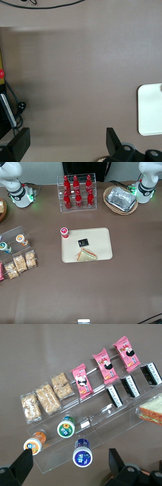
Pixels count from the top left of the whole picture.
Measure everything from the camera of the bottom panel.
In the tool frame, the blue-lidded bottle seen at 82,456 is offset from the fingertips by 2 cm to the right, 11 cm down and 19 cm forward.
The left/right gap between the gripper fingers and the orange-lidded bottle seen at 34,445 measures 14 cm to the left.
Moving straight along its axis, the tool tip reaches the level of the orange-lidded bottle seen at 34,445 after 25 cm.
